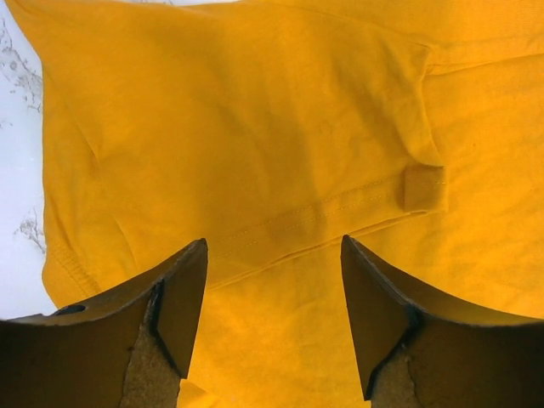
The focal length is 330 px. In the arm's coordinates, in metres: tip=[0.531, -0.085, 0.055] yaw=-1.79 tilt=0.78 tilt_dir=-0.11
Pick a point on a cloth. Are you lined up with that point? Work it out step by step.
Cloth: pixel (269, 129)
Going straight down, the gripper lands at: (280, 233)
Offset right in the image ~ -0.006 m
Offset up in the image ~ 0.055 m
Image right, in the arm's axes = (cos(yaw), sin(yaw)) = (cos(-1.79), sin(-1.79)) = (-0.217, -0.976)
Image up, in the arm's axes = (-sin(yaw), cos(yaw)) = (0.976, -0.217)
Move = offset right * image right + offset up * image up = -0.006 * (-0.217, -0.976) + 0.055 * (0.976, -0.217) = (0.055, -0.006) m
Target = tip + move = (0.531, -0.085) + (0.055, -0.006) = (0.586, -0.091) m
Length of the move = sqrt(0.055**2 + (-0.006)**2) = 0.055 m
Lined up (within 0.02 m)? 0.055 >= 0.02, so no
